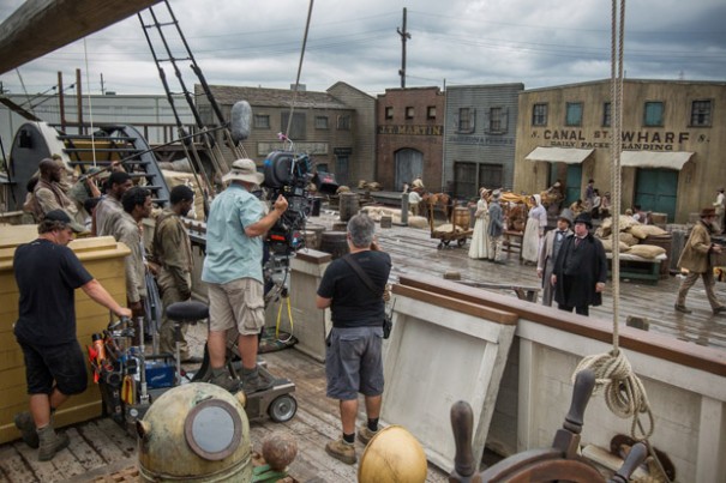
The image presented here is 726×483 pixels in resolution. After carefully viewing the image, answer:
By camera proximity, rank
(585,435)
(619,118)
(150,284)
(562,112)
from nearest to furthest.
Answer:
(619,118)
(585,435)
(150,284)
(562,112)

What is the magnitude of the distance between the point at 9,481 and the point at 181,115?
136ft

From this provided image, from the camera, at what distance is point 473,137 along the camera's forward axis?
34812 millimetres

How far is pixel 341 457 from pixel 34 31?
3210mm

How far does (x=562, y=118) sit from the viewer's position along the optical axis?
1143 inches

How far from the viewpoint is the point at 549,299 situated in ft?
28.9

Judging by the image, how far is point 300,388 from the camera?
5.36 metres

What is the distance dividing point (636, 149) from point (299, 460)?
1018 inches

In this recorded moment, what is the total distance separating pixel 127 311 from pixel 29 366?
0.69m

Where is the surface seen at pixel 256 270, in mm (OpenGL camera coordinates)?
(-751, -202, -4375)

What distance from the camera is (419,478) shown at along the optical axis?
1941 mm

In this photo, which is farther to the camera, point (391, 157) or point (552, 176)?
point (391, 157)

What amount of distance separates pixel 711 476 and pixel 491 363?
128 centimetres

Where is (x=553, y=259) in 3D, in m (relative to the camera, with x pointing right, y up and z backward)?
(2.60, -0.25, -8.48)

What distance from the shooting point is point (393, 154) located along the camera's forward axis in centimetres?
3994

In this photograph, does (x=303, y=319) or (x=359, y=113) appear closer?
(x=303, y=319)

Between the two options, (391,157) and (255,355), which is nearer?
(255,355)

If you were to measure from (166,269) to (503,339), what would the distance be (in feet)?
10.8

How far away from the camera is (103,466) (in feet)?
11.8

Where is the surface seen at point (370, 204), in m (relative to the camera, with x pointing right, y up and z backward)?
(0.32, 1.66, -27.83)

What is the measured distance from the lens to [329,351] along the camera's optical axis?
4.25 metres

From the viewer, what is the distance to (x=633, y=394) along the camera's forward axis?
272 cm

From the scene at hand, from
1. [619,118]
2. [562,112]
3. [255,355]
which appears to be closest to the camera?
[619,118]
